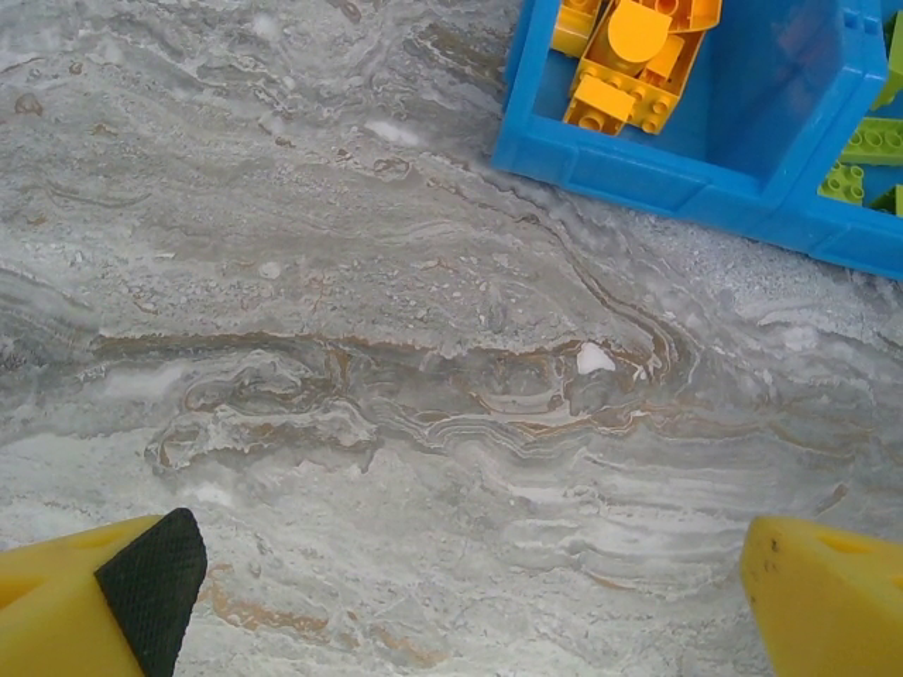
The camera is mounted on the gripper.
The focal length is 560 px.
I need to point straight at the blue bin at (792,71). How much left/right, how much up/down (centimetres)?
right by 17.2, up by 7.5
Does the lime green studded brick at (876,144) lie on the left-hand or right-hand side of the gripper?
right
To point my fingers straight at the lime green studded brick at (876,144), up or down in my image?
up
How far in front of the tool tip does the blue bin sit along the gripper's pointing direction, ignoring sideways offset (centimetres)? Just the number.
25.5
